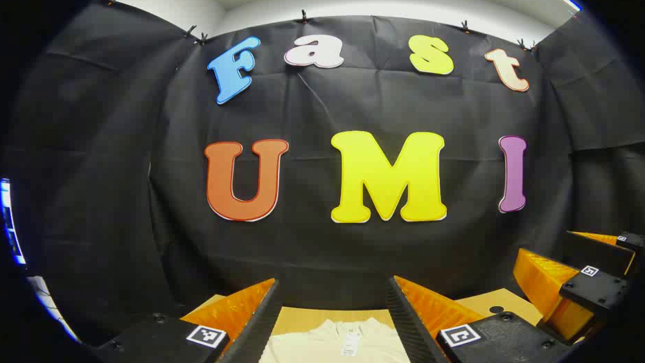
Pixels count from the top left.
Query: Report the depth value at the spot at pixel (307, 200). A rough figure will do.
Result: approx. 62 cm
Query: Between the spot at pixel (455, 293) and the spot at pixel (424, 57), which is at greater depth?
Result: the spot at pixel (424, 57)
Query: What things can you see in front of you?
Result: Colorful letters, black curtain, pale garment, table, orange and black grippers
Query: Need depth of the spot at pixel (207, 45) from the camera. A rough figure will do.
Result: approx. 75 cm
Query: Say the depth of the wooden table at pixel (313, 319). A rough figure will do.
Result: approx. 52 cm
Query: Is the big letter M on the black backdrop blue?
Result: No, the big letter M is yellow.
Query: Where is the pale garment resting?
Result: The pale garment is lying on the table, between the gripper's fingers.
